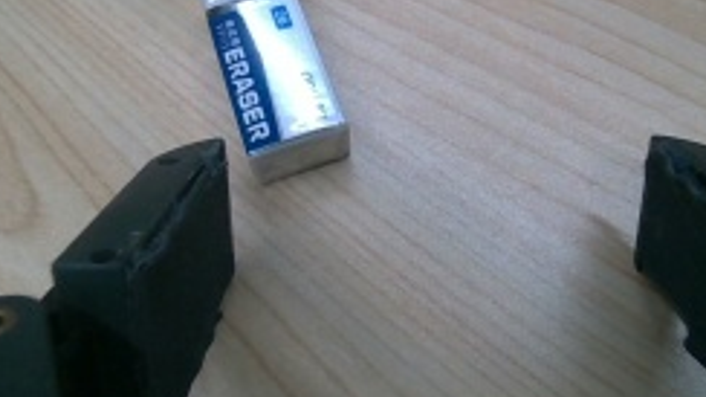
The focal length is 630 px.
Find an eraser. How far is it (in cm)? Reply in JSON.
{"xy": [270, 70], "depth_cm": 10.8}
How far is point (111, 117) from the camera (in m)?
0.12
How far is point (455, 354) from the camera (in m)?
0.10
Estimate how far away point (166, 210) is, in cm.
7.0
